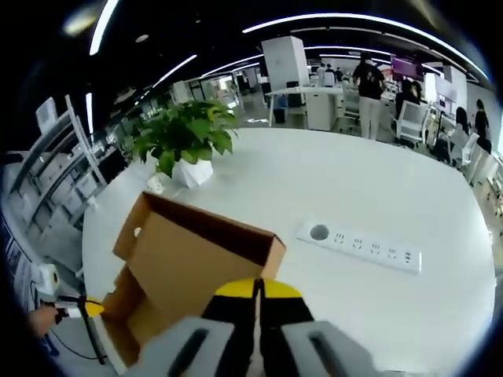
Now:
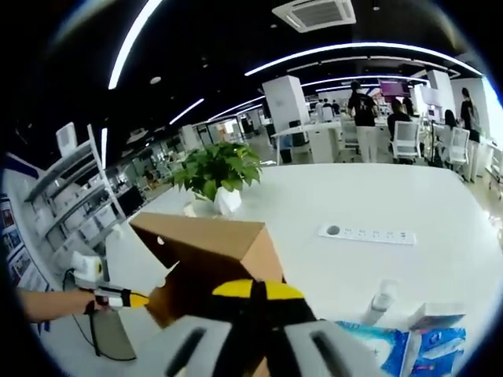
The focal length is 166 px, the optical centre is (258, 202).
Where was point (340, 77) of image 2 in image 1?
[349, 46]
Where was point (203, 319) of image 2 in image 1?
on the gripper
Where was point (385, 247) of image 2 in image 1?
[383, 272]
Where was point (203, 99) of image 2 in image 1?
[195, 55]
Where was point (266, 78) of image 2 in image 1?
[266, 37]
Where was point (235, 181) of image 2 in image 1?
[201, 150]
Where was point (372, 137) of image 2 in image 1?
[376, 111]
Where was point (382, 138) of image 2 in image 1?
[386, 114]
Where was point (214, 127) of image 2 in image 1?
[207, 83]
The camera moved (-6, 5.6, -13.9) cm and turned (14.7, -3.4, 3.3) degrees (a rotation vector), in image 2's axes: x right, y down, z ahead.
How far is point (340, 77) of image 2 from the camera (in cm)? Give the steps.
In image 1: (349, 46)
Lens distortion: too large to triangulate
Depth by eye ~ 432.1 cm
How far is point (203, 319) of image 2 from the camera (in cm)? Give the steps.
In image 1: it moves with the camera, so can't triangulate
Depth by eye ~ 5.8 cm
